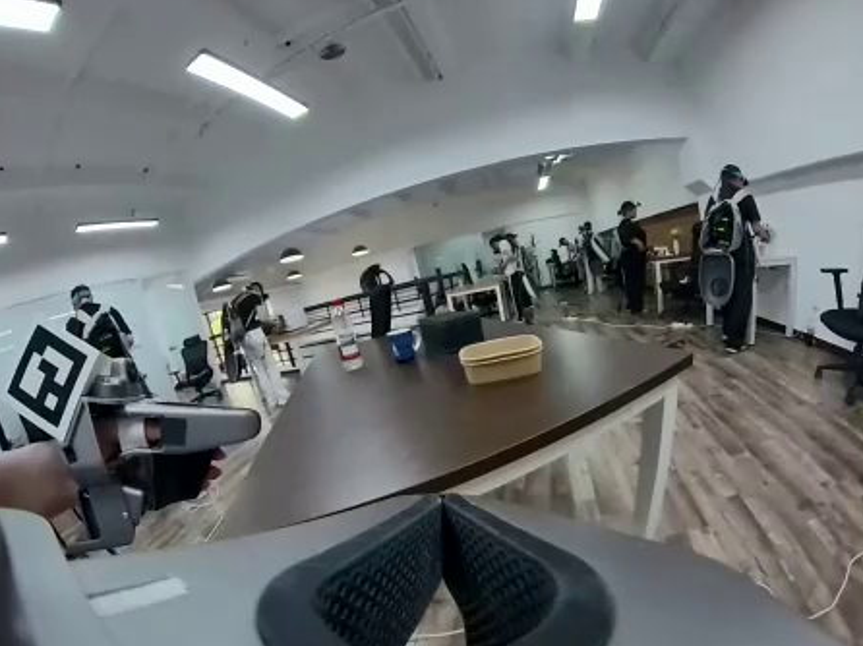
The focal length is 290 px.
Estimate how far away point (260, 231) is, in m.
3.869
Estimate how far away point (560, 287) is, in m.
5.522
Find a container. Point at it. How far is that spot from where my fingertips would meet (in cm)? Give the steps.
Where the fingertips would meet: pixel (426, 480), depth ≈ 10.7 cm
Container: pixel (504, 358), depth ≈ 57.2 cm
Ahead = object depth - fingertip depth = 57.2 - 10.7 = 46.5 cm
Right of the fingertips ≈ 12.5 cm
Down from the fingertips ≈ -2.1 cm
Straight-line distance = sqrt(ahead^2 + right^2 + down^2) = sqrt(46.5^2 + 12.5^2 + (-2.1)^2) = 48.2 cm
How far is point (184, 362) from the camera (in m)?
3.796
